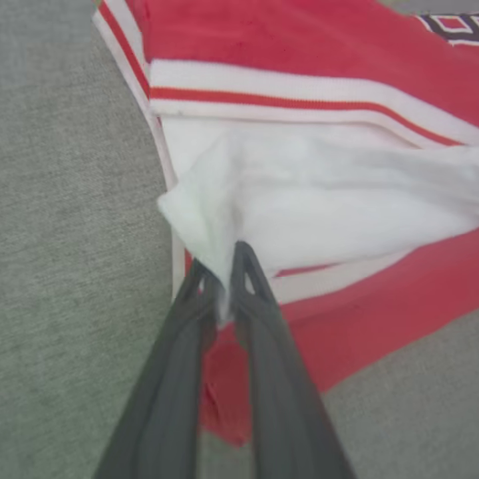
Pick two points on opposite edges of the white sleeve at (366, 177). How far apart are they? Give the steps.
Actual size ≈ 5.1 cm
Edges: (357, 132), (383, 257)
Apparent size = sqrt((383 - 357)^2 + (257 - 132)^2) = 128 px
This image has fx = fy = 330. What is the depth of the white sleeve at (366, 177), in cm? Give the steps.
Distance = focal length * actual size / apparent size = 330 * 5.1 / 128 = 13.1 cm
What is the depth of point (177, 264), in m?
0.123
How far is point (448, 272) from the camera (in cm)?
14.1
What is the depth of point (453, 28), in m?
0.160
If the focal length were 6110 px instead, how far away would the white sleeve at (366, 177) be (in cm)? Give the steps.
Distance = focal length * actual size / apparent size = 6110 * 5.1 / 128 = 243.4 cm
